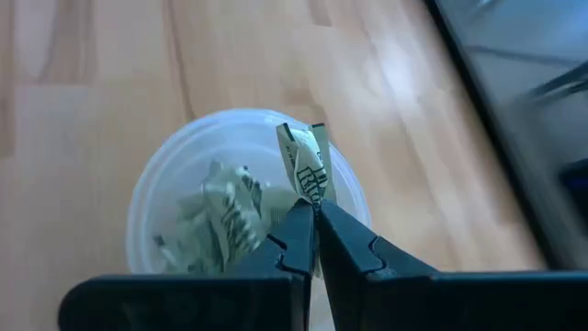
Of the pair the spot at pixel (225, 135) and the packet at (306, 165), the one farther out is the spot at pixel (225, 135).
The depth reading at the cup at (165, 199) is 0.121 m.
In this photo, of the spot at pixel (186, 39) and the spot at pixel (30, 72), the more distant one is the spot at pixel (186, 39).
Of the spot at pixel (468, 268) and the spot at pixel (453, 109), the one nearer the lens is the spot at pixel (468, 268).
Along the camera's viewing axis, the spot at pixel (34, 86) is 0.184 m out.
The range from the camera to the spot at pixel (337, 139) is 0.271 m.
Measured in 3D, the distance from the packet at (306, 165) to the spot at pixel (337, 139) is 0.168 m.
